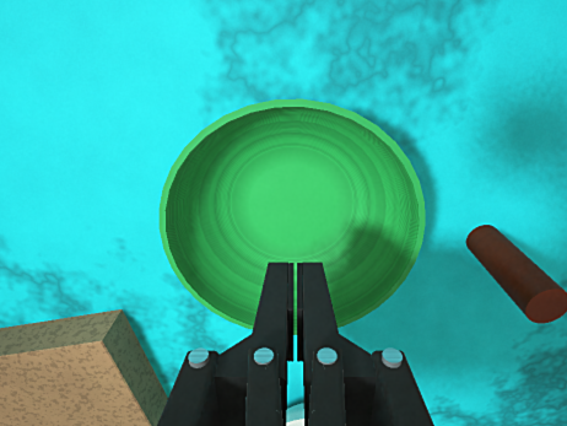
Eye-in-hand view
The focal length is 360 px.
By my estimate, the cylinder located at (518,275) is 170 mm from the camera.
By my estimate, the bowl located at (291,208) is 206 mm from the camera.
By my estimate, pixel (129,5) is 168 mm from the camera.
